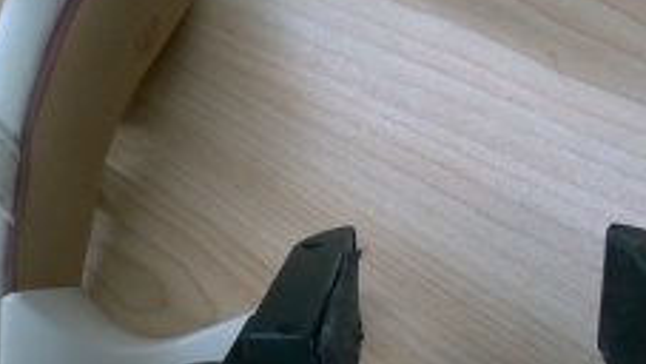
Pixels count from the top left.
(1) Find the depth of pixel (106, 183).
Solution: 17.0cm
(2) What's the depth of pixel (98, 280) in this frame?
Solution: 16.1cm
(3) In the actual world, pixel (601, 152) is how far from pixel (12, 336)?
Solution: 13.1cm
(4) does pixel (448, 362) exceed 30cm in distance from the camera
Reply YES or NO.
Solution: NO
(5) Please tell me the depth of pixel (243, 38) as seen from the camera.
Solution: 17.9cm
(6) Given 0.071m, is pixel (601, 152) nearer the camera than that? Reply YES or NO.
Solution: NO
